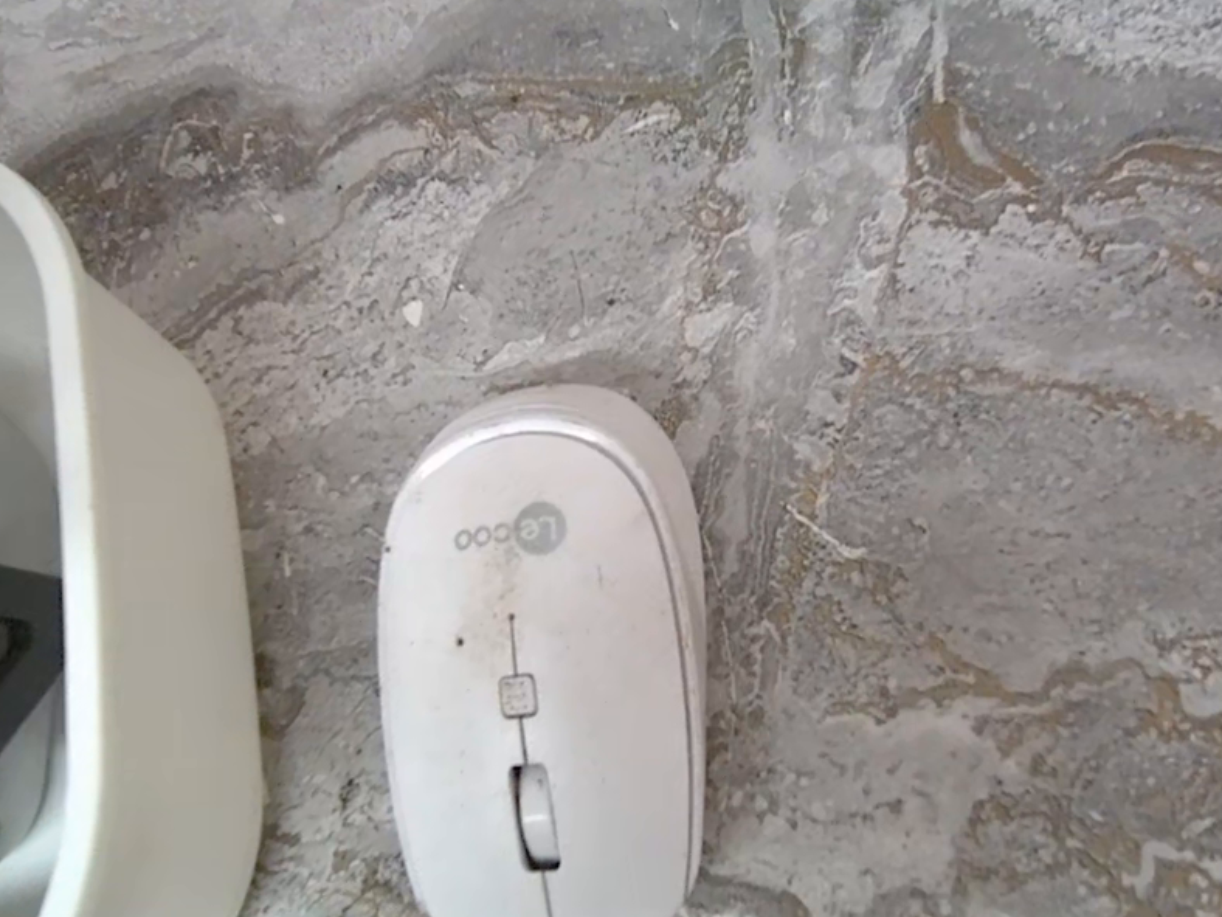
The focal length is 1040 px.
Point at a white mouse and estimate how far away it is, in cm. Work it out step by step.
Location: (538, 559)
Endpoints: (380, 675), (703, 675)
Apparent size = 703 - 380 = 323 px
Physical size: about 5.8 cm
Distance from the camera = focal length * physical size / apparent size = 1040 * 5.8 / 323 = 18.7 cm
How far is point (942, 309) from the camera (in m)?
0.21
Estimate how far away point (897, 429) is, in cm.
20.5
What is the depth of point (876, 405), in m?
0.21
